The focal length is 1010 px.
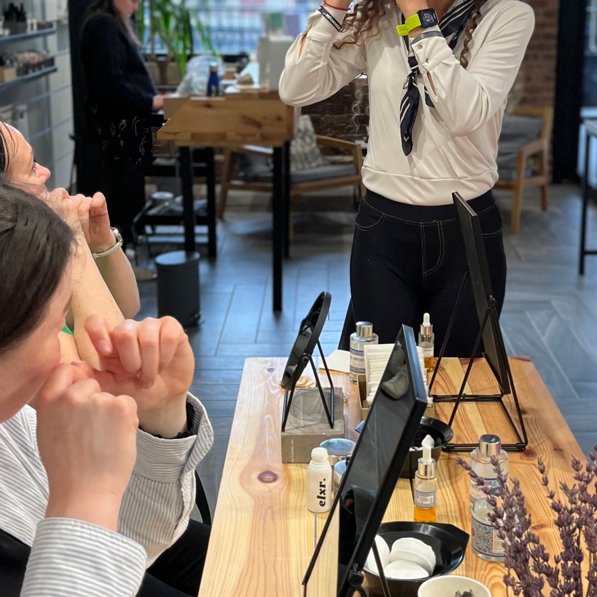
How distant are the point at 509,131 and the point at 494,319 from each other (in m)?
5.06

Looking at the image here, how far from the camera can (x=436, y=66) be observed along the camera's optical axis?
7.02ft

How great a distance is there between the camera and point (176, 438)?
1.35 meters

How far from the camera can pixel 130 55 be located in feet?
18.4

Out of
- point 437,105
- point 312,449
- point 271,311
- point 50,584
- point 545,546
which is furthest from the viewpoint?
point 271,311

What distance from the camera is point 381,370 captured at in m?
1.89

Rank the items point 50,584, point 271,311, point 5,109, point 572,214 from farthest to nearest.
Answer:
1. point 572,214
2. point 5,109
3. point 271,311
4. point 50,584

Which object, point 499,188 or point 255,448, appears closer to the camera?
point 255,448

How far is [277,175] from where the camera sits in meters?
4.96

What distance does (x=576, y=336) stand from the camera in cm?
456

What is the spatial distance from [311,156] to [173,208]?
1104 millimetres

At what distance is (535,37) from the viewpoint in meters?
7.65

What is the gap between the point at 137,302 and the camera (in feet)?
7.99

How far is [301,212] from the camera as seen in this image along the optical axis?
23.3 ft

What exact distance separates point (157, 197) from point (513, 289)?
2371 mm

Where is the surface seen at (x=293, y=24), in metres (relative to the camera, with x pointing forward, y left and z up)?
(8.71, 0.04, 2.38)

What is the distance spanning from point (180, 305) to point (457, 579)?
356cm

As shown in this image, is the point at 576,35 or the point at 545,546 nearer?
the point at 545,546

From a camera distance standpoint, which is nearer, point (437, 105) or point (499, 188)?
point (437, 105)

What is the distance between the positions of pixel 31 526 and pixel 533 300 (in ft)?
13.2

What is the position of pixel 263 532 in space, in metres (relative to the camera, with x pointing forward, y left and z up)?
(1.57, 0.05, -0.36)

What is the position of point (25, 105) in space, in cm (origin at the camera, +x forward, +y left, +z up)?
(628, 167, 119)

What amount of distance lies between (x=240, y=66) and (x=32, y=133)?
1.70 meters
